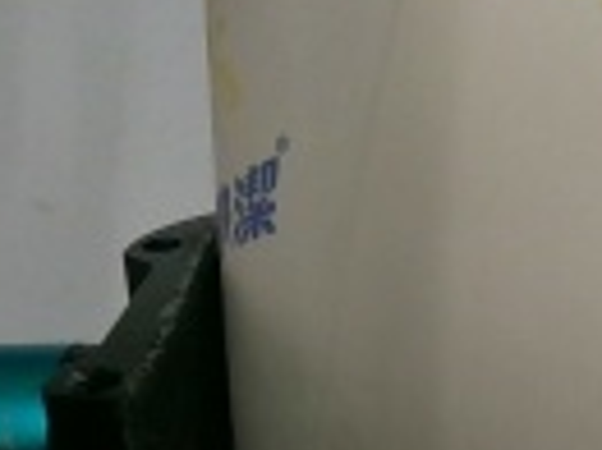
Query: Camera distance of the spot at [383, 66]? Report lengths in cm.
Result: About 6.7 centimeters.
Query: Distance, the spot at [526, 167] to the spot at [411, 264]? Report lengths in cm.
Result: Around 1.0 centimeters, point to point.
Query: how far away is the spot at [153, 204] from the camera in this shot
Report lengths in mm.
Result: Roughly 207 millimeters from the viewpoint.
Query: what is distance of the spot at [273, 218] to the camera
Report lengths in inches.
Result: Roughly 2.8 inches from the viewpoint.
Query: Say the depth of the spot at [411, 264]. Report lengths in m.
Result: It's roughly 0.064 meters from the lens.
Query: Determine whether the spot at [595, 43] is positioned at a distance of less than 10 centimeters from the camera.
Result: Yep
